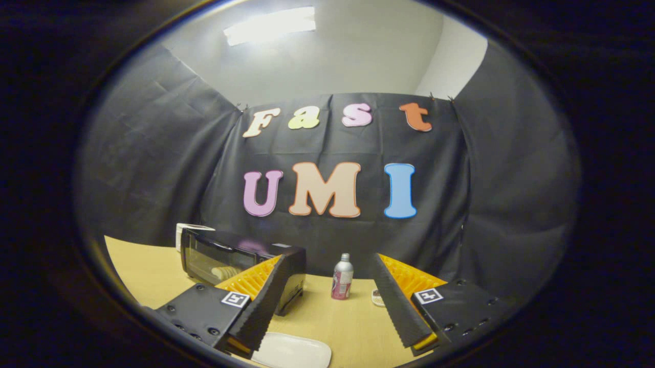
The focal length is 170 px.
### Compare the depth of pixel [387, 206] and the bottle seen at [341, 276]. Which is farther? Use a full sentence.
Looking at pixel [387, 206] and the bottle seen at [341, 276], the one further back is pixel [387, 206].

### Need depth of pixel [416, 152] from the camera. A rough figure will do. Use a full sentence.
From the viewpoint of this photo, pixel [416, 152] is 82 cm away.

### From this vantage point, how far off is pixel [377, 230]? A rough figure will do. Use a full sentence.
The depth of pixel [377, 230] is 75 cm.

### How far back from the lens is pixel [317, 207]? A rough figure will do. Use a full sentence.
The distance between the lens and pixel [317, 207] is 83 cm.

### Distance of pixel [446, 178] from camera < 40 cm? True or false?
false

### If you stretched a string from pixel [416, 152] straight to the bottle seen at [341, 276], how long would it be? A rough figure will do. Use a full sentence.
Measured point to point, pixel [416, 152] and the bottle seen at [341, 276] are 79 cm apart.

